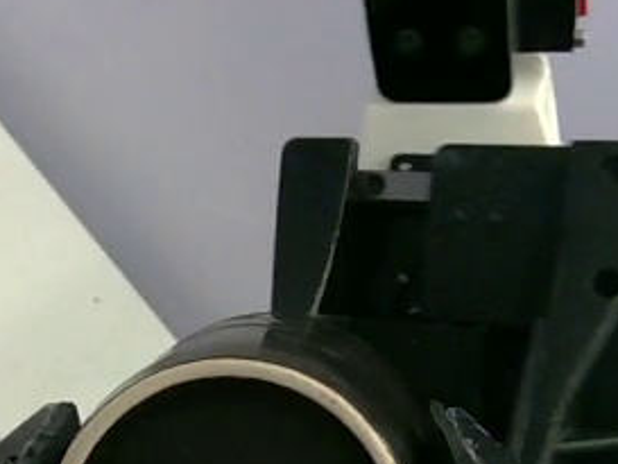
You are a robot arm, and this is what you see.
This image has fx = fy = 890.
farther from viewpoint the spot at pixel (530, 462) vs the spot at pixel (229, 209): The spot at pixel (229, 209)
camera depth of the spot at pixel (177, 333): 837 millimeters
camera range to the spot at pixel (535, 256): 227 millimeters
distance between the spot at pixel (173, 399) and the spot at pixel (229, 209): 687 millimeters
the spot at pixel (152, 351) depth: 738 millimeters
